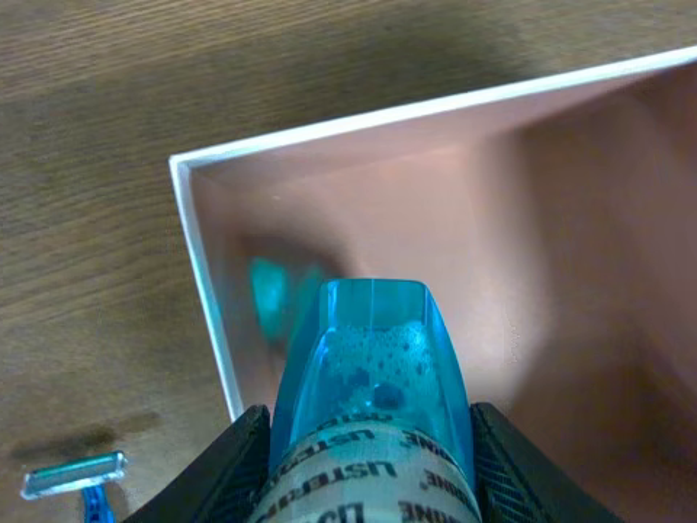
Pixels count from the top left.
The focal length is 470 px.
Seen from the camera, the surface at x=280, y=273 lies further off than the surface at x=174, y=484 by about 6.9 in.
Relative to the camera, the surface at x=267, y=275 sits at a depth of 9.5 in.
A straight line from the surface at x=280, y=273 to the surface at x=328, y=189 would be 1.9 in long.
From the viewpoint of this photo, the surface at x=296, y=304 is 9.5 in away.
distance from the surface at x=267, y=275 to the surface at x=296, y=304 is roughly 0.8 in
